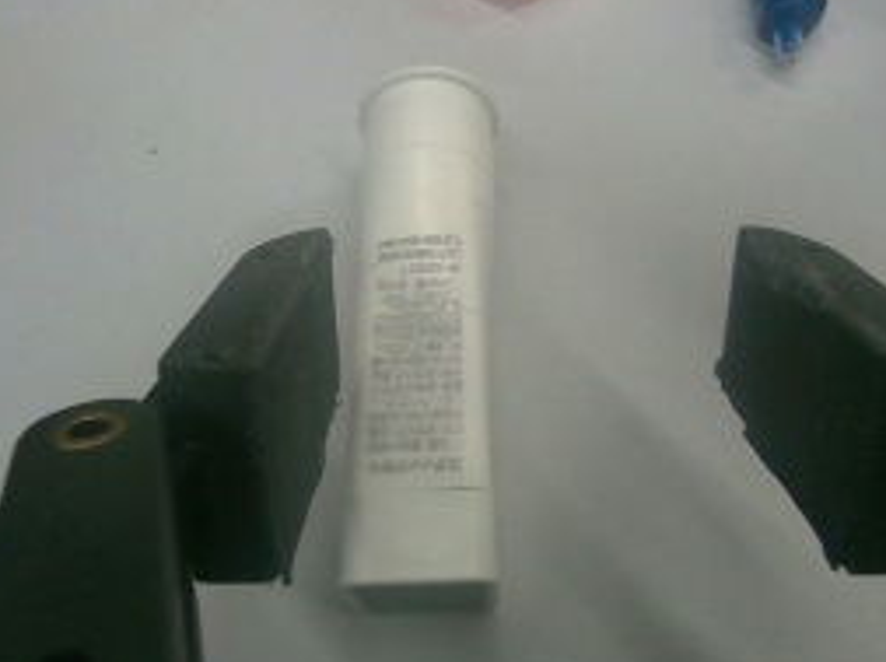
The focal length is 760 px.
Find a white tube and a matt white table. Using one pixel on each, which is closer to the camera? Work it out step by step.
White tube: pixel (425, 334), depth ≈ 11.3 cm
Matt white table: pixel (1, 169), depth ≈ 16.1 cm
Comparison: 11.3 < 16.1
Closer to the camera: white tube
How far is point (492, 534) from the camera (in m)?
0.101
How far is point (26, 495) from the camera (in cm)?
6.0
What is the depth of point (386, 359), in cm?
11.1
